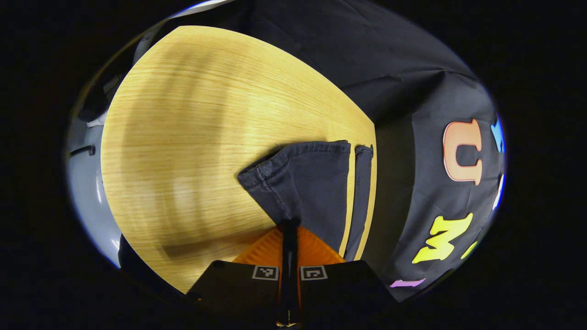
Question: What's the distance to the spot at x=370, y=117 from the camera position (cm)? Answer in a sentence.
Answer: The spot at x=370, y=117 appears at a camera distance of 57.4 centimetres.

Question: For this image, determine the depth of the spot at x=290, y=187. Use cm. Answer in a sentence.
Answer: The depth of the spot at x=290, y=187 is 14.5 centimetres.

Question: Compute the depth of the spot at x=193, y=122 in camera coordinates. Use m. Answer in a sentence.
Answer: Seen from the camera, the spot at x=193, y=122 lies at a depth of 0.082 metres.

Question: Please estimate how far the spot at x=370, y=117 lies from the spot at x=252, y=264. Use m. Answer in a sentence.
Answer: Measured point to point, the spot at x=370, y=117 and the spot at x=252, y=264 are 0.719 metres apart.

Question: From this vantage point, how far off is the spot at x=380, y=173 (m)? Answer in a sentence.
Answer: The estimated depth of the spot at x=380, y=173 from the camera is 0.574 metres.

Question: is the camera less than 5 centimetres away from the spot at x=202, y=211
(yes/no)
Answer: No

